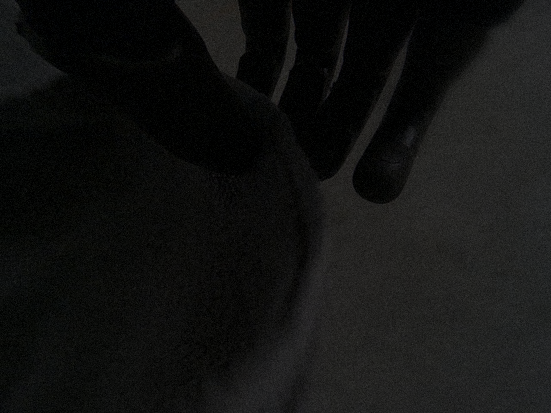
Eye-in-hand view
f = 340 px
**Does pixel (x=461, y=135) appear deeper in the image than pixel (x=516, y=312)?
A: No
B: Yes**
B: Yes

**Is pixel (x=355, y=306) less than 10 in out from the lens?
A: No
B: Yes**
A: No

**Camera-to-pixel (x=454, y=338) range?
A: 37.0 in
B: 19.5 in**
B: 19.5 in

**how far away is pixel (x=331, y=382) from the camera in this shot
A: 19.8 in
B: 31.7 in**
A: 19.8 in

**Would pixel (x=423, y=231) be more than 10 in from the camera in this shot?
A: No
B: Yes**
B: Yes

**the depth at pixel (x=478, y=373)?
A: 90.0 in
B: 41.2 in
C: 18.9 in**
C: 18.9 in

